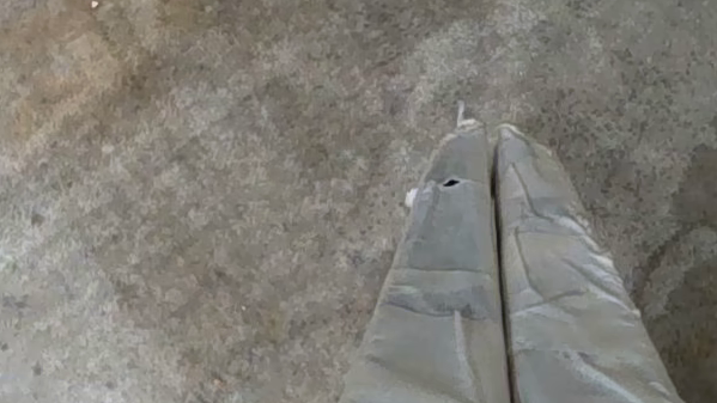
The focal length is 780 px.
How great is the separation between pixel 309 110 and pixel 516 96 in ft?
0.499

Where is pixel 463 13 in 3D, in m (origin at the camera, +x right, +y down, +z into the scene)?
(0.078, -0.138, 0.565)

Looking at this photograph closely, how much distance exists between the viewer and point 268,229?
57.0 centimetres

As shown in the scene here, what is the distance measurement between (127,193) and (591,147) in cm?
34.1

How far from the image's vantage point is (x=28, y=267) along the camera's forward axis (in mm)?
578

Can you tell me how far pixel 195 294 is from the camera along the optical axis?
57.2cm

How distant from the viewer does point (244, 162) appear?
0.572 m

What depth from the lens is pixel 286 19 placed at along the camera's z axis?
1.874ft

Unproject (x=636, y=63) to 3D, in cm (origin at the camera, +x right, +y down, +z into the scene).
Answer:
(20.6, -10.2, 55.9)

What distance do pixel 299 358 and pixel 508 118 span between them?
23.1cm

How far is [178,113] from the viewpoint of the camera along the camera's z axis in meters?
0.574

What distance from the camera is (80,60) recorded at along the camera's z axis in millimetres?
578

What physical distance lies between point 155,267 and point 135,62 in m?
0.150

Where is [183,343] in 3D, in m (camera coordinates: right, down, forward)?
(-0.126, 0.103, 0.572)

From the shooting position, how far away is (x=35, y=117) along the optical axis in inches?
22.79

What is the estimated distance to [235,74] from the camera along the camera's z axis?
1.878 ft

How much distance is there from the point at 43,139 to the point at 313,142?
0.195 m

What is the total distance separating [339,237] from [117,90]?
0.194 metres
